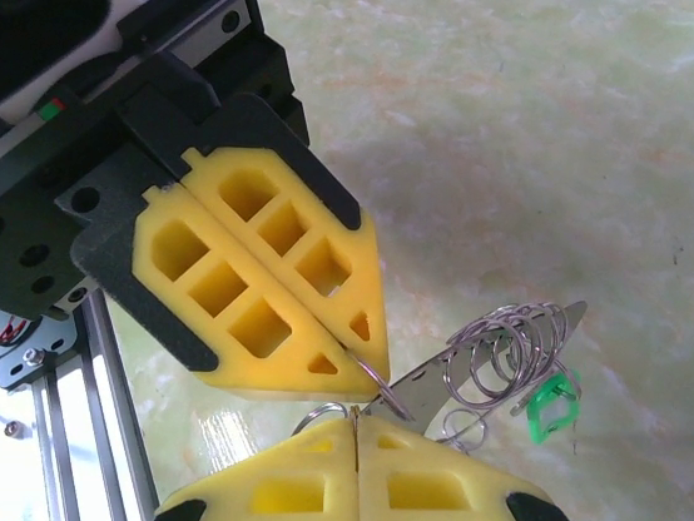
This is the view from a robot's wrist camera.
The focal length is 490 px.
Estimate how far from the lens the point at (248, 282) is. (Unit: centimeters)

10.1 centimeters

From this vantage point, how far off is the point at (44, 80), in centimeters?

10.8 centimeters

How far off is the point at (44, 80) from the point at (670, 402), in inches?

11.5 inches

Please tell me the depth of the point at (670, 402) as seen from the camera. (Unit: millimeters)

245 millimeters

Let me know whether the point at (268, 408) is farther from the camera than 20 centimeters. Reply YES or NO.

YES

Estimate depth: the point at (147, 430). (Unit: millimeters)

317 millimeters

